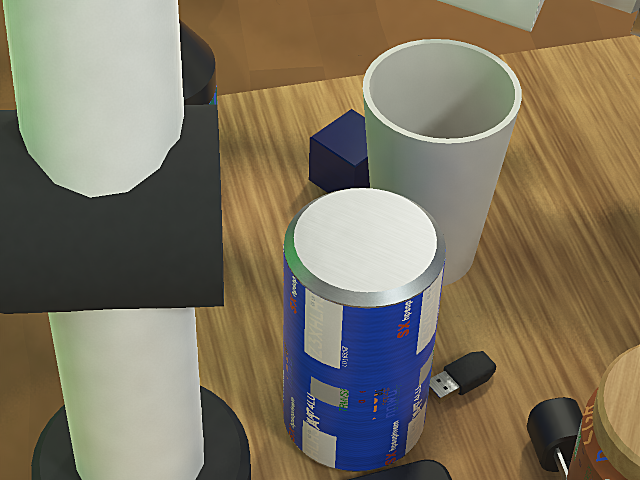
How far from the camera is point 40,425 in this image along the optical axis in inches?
25.93

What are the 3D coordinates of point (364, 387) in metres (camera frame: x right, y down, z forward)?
(0.019, 0.062, 0.594)

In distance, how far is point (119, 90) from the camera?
1.449 ft

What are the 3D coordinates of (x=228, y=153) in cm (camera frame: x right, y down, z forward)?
(-5.1, -4.8, 78.6)

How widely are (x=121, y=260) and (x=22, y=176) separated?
0.042m

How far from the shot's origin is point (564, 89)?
0.829m

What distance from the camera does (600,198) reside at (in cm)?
76.8

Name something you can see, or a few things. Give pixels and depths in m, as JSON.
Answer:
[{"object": "charger", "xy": [555, 432], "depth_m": 0.630}, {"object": "cup", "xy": [443, 108], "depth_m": 0.707}]

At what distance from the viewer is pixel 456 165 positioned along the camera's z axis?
0.646m

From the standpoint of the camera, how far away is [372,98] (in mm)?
673

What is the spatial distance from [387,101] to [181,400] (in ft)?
0.689

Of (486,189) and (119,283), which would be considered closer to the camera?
(119,283)

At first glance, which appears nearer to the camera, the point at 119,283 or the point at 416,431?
the point at 119,283

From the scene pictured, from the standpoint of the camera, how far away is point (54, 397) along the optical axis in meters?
0.670

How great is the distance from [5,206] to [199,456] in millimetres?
175

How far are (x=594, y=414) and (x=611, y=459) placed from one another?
0.019m

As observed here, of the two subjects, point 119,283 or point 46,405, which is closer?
point 119,283

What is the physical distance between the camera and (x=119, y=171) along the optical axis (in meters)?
0.458
